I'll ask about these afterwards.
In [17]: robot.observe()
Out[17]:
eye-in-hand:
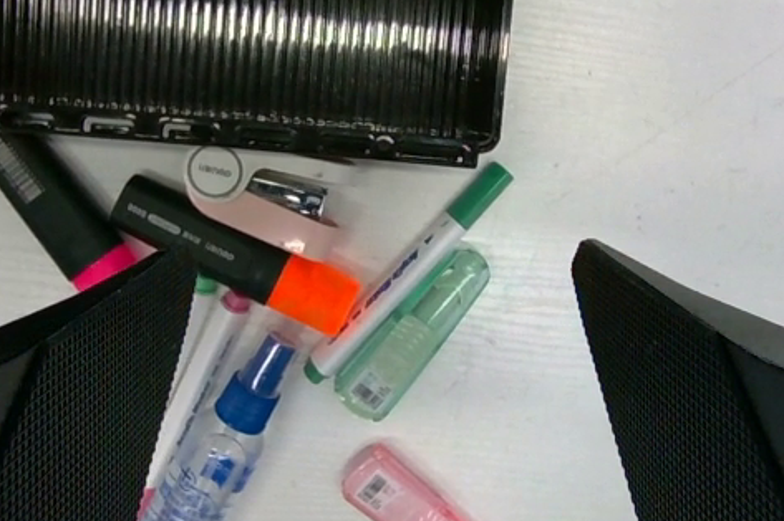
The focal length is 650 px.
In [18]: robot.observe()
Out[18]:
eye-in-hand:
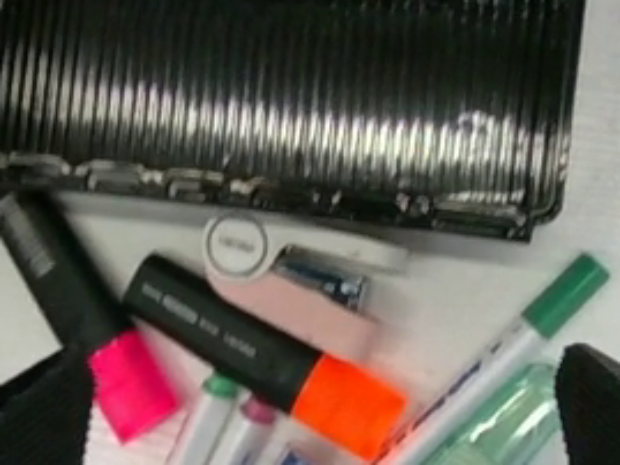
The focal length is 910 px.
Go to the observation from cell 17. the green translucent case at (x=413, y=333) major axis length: 8 centimeters
